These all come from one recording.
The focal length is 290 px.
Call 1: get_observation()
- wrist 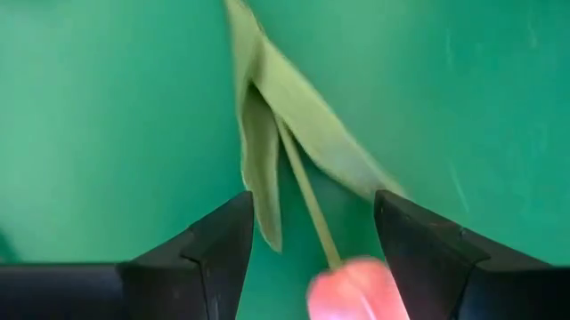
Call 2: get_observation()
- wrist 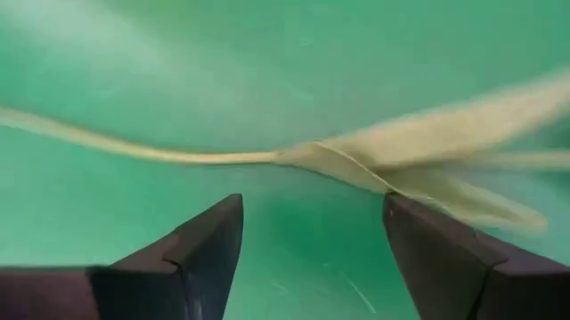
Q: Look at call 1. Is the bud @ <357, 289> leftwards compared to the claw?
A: No
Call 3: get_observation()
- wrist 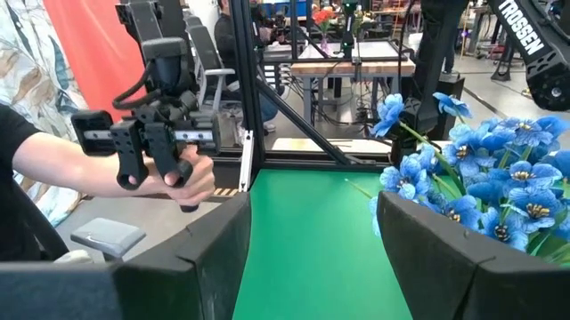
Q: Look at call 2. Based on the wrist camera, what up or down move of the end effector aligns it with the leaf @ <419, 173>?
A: Up by 0.008 m
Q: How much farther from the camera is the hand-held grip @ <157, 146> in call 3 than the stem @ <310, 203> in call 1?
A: 0.191 m
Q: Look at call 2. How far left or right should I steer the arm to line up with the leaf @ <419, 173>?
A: Right by 0.045 m
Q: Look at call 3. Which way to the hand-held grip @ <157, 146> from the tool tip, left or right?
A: Left
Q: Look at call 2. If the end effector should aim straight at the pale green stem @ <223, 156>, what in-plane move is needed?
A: Left by 0.038 m, up by 0.009 m
